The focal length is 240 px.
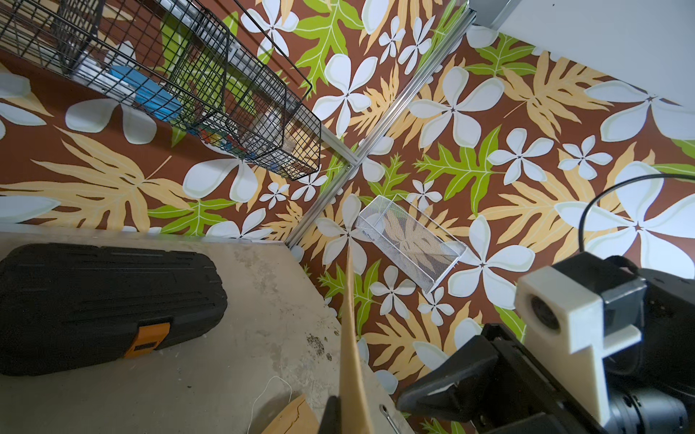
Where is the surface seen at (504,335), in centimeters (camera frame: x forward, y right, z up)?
(20.6, 13.4, -9.6)

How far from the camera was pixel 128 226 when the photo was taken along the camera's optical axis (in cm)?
47.4

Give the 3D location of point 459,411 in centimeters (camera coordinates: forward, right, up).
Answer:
(19.1, 8.9, -14.5)

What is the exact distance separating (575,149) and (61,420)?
0.96m

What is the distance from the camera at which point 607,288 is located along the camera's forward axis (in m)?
0.13

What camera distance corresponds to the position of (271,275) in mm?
652

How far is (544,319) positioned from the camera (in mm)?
143

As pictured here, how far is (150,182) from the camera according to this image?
0.45 meters

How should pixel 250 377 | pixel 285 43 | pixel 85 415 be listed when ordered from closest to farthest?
pixel 85 415, pixel 250 377, pixel 285 43

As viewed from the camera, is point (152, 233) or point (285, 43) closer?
point (285, 43)

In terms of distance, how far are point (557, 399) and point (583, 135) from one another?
66.2cm

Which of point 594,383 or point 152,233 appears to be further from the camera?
point 152,233

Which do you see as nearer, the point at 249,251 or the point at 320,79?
the point at 320,79

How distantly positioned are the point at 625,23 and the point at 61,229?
1218mm

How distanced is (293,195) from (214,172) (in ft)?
0.88

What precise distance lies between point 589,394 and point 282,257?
0.70 m

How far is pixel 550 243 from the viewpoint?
57.3 cm

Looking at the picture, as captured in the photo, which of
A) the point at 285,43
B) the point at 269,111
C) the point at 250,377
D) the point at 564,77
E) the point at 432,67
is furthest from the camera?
the point at 432,67

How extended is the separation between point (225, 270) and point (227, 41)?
428mm

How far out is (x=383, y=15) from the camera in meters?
0.54

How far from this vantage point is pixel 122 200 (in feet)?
1.44

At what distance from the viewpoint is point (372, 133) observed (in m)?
0.81

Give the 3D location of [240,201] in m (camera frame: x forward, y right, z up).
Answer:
(0.628, -0.272, 0.032)
